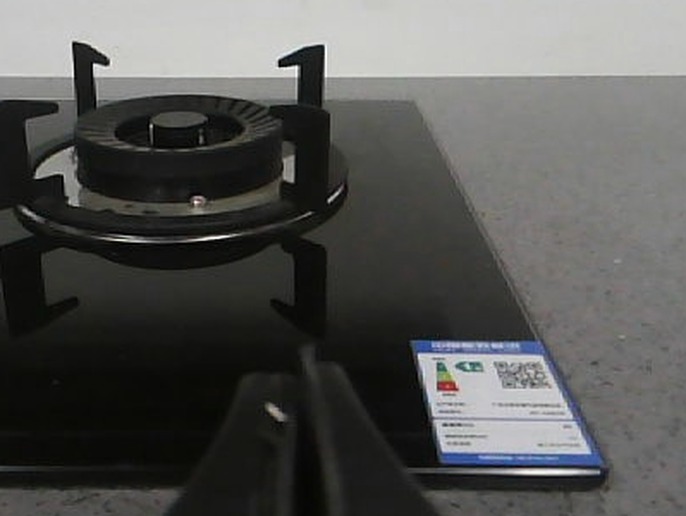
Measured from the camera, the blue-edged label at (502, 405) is 272 millimeters away.
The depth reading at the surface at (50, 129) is 545 millimeters.
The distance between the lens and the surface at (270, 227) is 385 millimeters.
